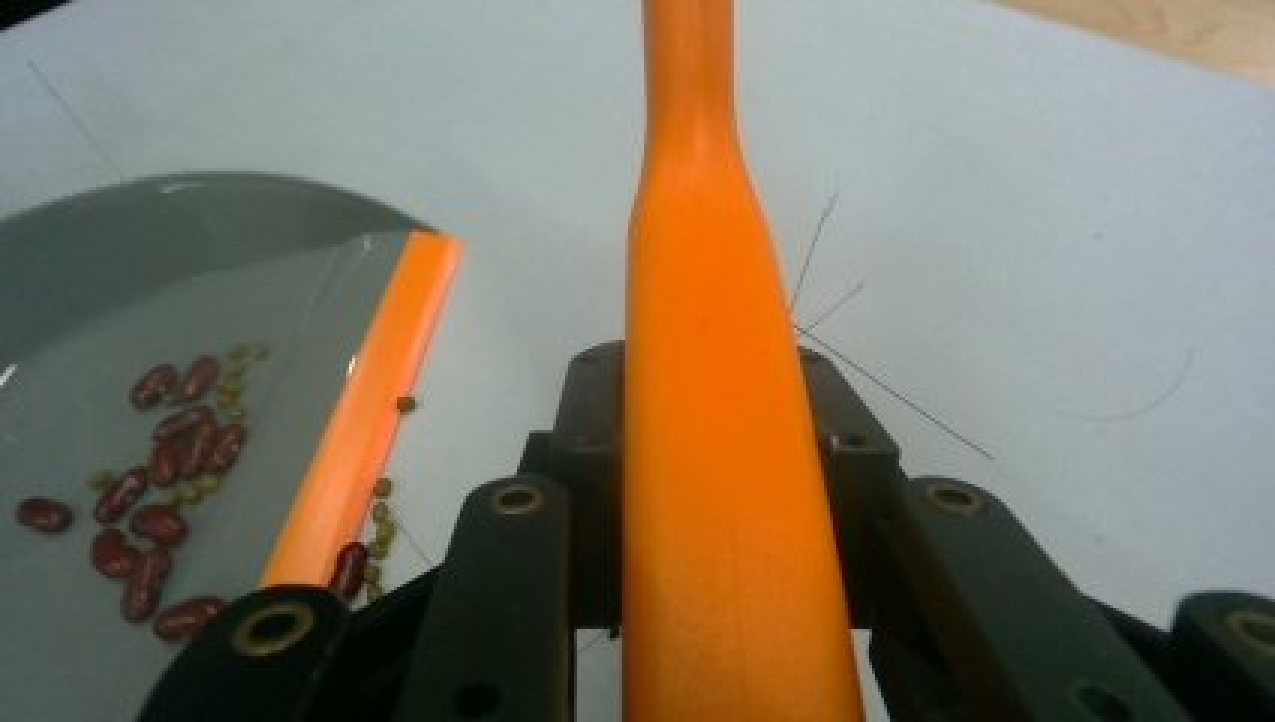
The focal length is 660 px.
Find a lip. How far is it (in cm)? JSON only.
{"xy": [371, 401], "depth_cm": 18.4}
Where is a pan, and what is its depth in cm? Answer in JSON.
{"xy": [121, 302], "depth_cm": 22.3}
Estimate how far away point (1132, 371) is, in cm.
17.0
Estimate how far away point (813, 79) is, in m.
0.251
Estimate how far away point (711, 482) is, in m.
0.074
